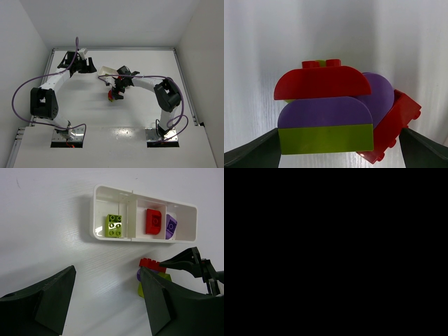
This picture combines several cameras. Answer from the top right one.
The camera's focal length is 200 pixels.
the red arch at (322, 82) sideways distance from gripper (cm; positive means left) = 1
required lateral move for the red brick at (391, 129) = right
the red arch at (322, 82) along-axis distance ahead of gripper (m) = 0.01
